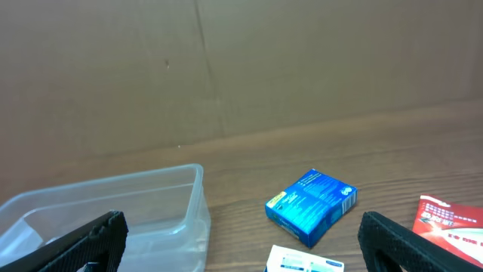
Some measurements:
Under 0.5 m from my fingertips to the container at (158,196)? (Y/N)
Y
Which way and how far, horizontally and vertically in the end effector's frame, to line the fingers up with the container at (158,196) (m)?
It's 0.131 m left and 0.181 m down in the gripper's frame.
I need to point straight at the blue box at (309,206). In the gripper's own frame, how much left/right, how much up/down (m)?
The sideways and vertical offset from the gripper's axis to the blue box at (309,206) is 0.097 m right and 0.160 m down.
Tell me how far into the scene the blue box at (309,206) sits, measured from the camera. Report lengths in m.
Approximately 0.339 m.
